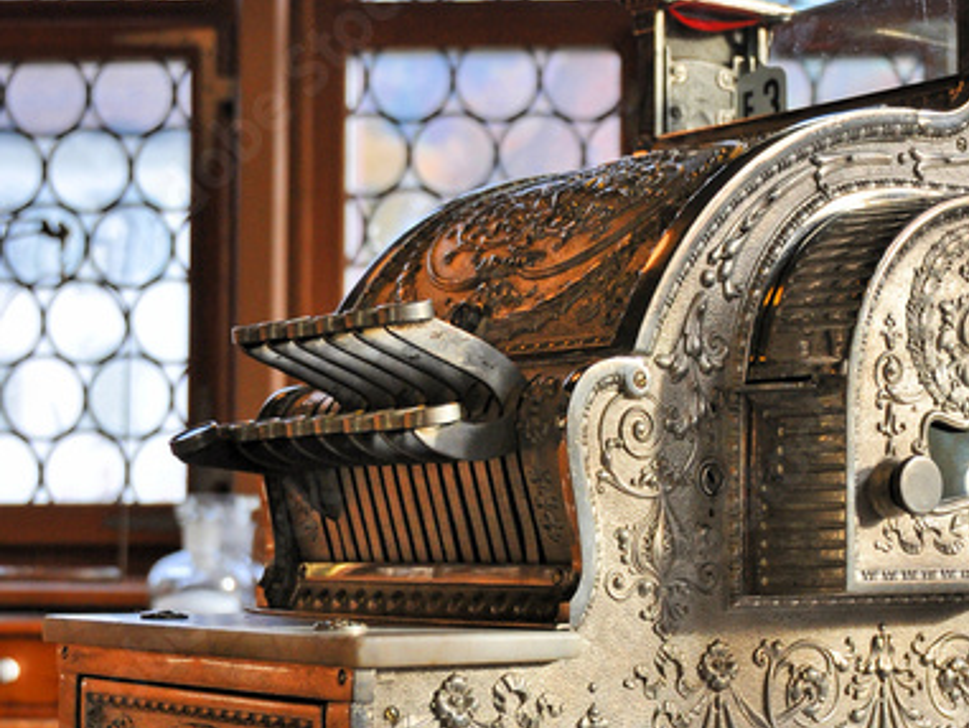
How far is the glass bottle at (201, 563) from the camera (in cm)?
302.5
